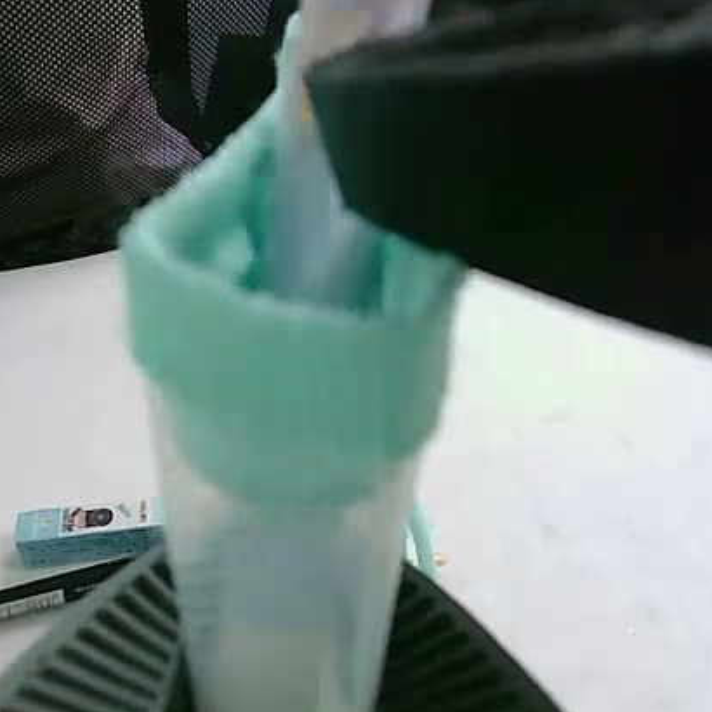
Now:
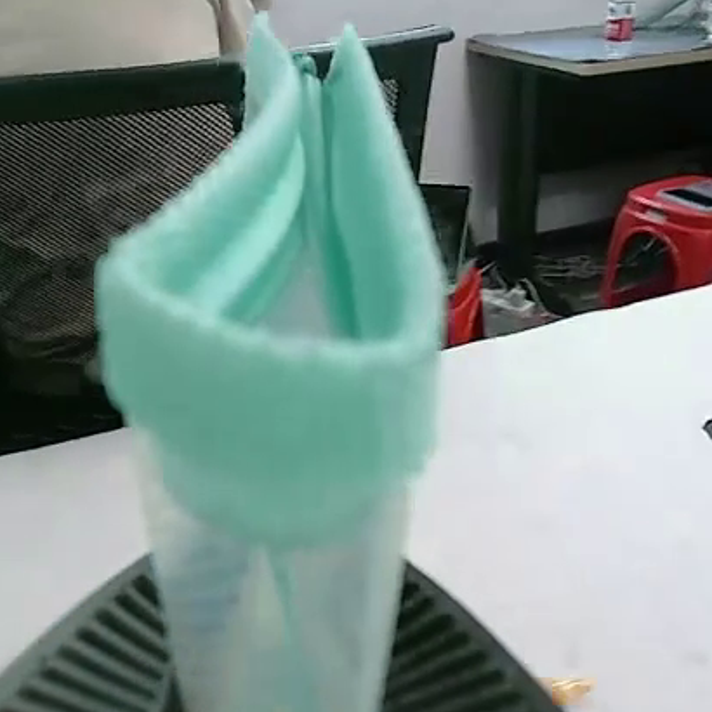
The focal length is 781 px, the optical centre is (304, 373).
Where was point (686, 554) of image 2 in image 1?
[551, 428]
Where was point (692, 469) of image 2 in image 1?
[560, 345]
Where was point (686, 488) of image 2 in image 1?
[554, 363]
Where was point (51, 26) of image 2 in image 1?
out of view
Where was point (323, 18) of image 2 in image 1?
out of view
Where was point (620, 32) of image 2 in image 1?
out of view
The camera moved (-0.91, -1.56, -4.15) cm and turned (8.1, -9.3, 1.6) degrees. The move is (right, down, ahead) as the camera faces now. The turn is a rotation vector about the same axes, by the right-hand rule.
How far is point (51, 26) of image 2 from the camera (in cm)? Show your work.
In image 1: out of view, so can't triangulate
Depth by eye ≈ 75.5 cm
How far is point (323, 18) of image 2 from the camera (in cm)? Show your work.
In image 1: out of view, so can't triangulate
Depth by eye ≈ 193.5 cm
